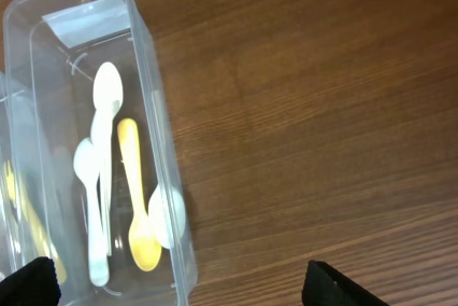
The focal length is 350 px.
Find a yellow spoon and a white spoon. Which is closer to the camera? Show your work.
Yellow spoon: at (145, 247), depth ≈ 34.8 cm
White spoon: at (86, 165), depth ≈ 38.8 cm
Comparison: 34.8 < 38.8
Closer to the camera: yellow spoon
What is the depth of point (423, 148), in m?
0.318
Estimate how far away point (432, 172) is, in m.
0.312
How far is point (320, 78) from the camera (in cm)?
35.4
